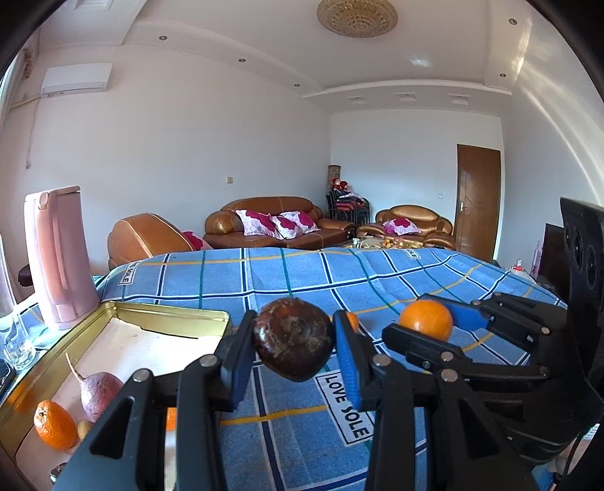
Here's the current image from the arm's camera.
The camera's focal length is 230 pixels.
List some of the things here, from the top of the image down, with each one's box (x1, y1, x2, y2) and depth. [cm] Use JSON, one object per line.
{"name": "brown wooden door", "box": [454, 145, 501, 261], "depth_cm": 297.2}
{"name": "brown leather sofa", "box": [203, 196, 355, 250], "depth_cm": 248.2}
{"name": "brown leather sofa", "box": [357, 205, 455, 250], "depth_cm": 318.4}
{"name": "white pink floral pillow", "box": [235, 210, 282, 239], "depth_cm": 249.2}
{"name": "white pink floral pillow", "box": [279, 211, 320, 234], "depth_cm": 313.1}
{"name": "brown leather sofa", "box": [107, 213, 195, 270], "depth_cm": 107.7}
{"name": "white pink floral pillow", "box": [270, 215, 304, 239], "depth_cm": 271.6}
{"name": "white pink floral pillow", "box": [383, 217, 421, 235], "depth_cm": 321.4}

